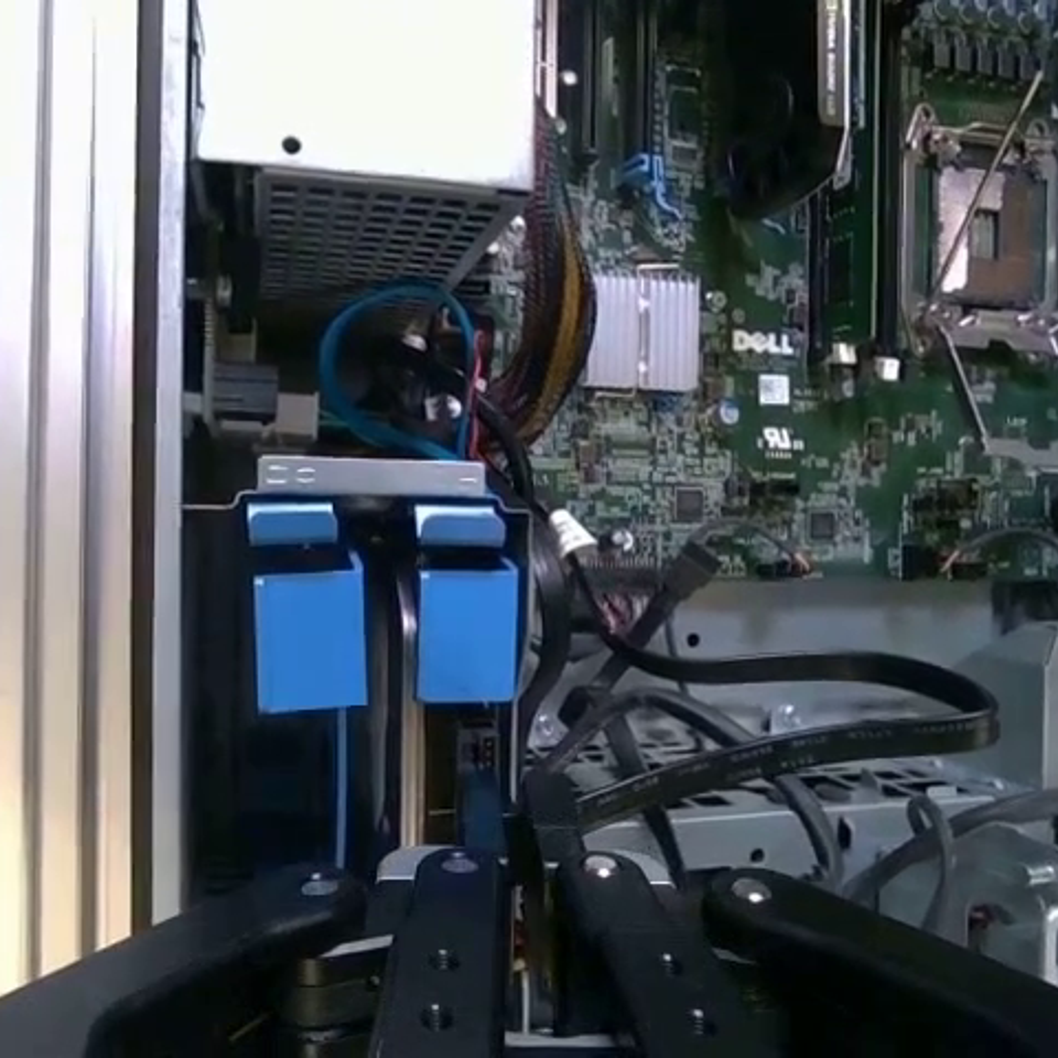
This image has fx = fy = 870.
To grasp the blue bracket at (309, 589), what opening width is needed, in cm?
2.1 cm
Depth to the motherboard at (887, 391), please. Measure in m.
0.346 m
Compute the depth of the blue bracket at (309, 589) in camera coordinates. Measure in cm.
16.4 cm
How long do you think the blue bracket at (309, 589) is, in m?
0.039 m
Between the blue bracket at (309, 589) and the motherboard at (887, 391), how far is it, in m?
0.281 m
